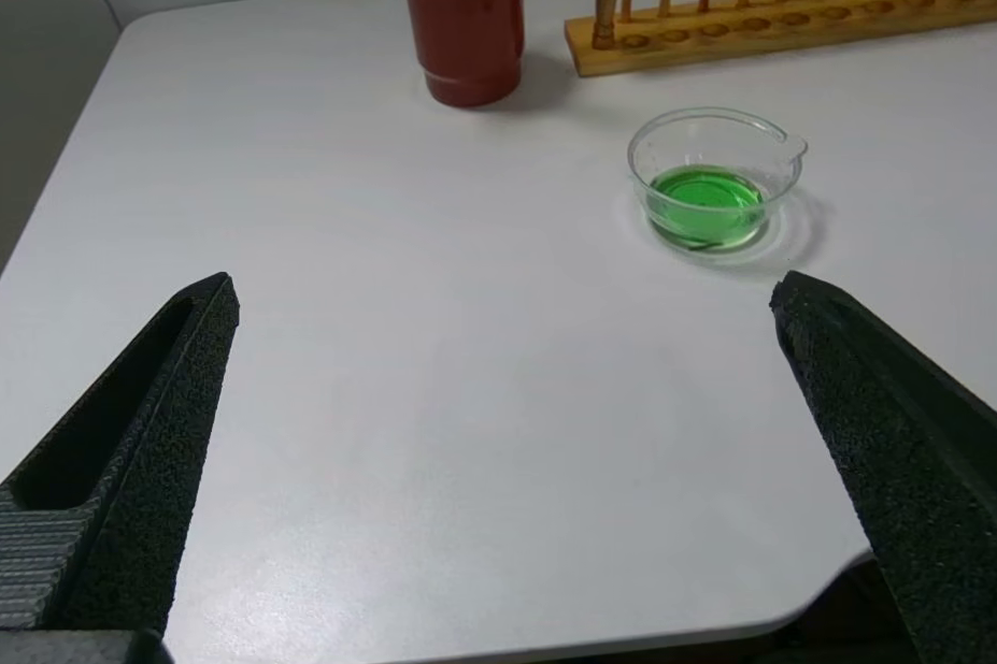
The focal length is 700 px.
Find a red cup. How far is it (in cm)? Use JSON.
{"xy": [465, 15], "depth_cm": 45.0}
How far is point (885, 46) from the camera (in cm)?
47.4
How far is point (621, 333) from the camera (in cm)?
34.9
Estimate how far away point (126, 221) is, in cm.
45.8
